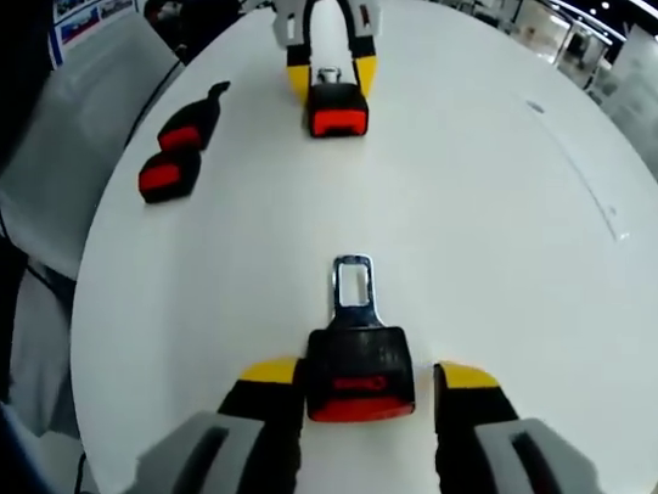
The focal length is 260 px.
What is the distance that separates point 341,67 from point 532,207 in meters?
0.29

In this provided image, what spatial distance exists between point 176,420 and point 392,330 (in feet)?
0.47

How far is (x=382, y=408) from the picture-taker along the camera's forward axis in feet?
0.31

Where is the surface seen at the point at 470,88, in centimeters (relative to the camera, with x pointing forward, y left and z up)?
(27.8, -19.6, 23.3)

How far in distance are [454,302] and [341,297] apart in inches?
2.75

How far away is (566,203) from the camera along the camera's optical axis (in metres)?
0.18

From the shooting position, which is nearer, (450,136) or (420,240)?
(420,240)

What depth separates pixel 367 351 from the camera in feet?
0.36

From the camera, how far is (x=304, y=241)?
0.16 m

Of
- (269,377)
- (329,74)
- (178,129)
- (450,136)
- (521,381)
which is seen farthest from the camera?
(329,74)

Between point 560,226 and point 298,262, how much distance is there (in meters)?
0.23

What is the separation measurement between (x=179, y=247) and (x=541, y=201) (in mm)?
312

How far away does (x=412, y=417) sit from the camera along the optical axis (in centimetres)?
11.2

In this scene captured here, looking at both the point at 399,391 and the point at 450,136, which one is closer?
the point at 399,391

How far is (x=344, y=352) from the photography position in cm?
11.0

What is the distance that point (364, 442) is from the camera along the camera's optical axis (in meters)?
0.11

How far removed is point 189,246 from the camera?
0.17 metres

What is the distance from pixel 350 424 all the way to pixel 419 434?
0.127 ft

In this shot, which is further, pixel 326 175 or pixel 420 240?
pixel 326 175

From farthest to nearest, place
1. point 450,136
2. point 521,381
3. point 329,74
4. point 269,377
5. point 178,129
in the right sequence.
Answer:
point 329,74, point 450,136, point 178,129, point 521,381, point 269,377

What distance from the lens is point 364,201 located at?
0.584 feet

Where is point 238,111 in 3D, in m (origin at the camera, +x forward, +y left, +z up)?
(0.243, 0.102, 0.147)

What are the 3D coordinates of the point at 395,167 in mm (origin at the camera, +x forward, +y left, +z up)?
(194, -52, 64)
